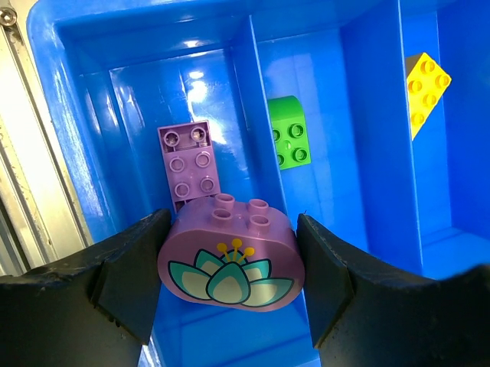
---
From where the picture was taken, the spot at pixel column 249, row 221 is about 118 mm away.
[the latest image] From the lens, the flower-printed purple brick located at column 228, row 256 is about 115 mm away.
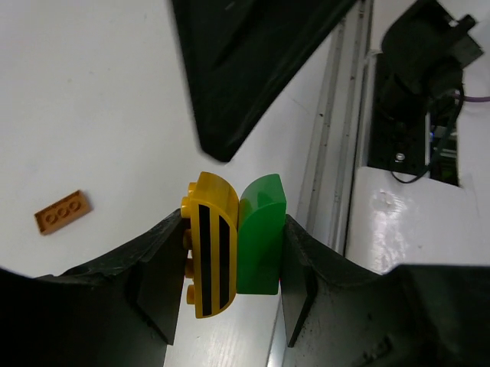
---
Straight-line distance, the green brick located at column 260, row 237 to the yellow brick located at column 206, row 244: 23 mm.
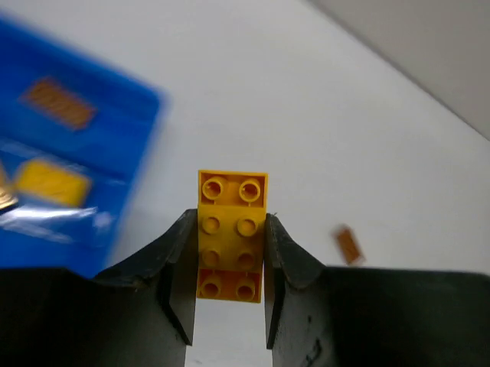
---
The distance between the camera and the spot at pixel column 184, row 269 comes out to 105 mm.
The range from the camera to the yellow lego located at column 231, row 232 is 135 mm.
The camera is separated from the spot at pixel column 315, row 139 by 543 mm.
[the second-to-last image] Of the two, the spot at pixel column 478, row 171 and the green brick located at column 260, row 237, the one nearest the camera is the green brick located at column 260, row 237.
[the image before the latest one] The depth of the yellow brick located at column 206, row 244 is 125 mm.
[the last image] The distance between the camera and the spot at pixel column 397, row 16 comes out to 569 mm.
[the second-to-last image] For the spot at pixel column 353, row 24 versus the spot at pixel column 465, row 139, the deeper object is the spot at pixel column 353, row 24.
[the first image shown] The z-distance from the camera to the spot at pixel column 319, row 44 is 207 mm.
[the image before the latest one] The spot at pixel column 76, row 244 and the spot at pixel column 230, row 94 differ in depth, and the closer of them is the spot at pixel column 230, row 94.
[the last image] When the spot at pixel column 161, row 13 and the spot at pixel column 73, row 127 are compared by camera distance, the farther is the spot at pixel column 161, row 13.
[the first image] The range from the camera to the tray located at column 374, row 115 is 197 mm.
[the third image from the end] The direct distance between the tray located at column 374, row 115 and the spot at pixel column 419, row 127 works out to 43 mm.
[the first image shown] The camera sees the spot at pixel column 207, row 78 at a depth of 196 mm.
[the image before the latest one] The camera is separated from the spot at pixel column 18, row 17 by 561 mm.
